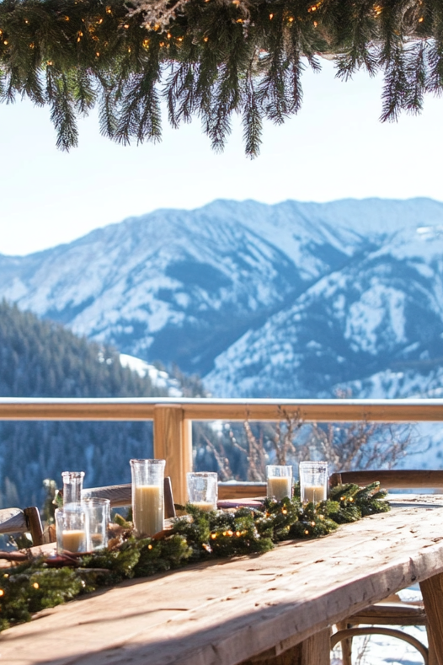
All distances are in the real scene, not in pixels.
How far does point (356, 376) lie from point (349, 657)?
12788 millimetres

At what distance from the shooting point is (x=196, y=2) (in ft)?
13.0

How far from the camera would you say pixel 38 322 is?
9952mm

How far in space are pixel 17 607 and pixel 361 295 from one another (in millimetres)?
15443

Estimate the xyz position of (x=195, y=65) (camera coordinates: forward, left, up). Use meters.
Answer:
(4.08, 0.09, 0.96)

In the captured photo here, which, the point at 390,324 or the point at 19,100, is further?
the point at 390,324

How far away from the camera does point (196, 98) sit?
408 centimetres

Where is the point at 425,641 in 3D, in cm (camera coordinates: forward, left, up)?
(475, -84, -128)

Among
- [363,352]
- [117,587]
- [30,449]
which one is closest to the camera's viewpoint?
[117,587]

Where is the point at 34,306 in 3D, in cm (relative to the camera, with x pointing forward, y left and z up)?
(1785, 295, 41)

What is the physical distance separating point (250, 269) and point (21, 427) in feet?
35.9

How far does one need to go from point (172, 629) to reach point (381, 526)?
1242 mm

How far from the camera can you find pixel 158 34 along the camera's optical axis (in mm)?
4022

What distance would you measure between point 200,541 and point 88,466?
3.82 meters

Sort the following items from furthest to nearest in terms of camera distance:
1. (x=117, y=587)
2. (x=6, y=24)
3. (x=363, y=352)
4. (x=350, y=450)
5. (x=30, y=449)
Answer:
1. (x=363, y=352)
2. (x=30, y=449)
3. (x=350, y=450)
4. (x=6, y=24)
5. (x=117, y=587)

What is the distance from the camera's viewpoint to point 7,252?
61.7 feet

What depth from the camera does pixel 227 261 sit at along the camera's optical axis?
17.3m

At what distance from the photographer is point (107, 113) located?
422 cm

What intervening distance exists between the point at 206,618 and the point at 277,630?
4.4 inches

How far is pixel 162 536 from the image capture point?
2420 mm

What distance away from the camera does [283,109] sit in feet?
13.2

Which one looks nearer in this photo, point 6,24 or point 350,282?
point 6,24
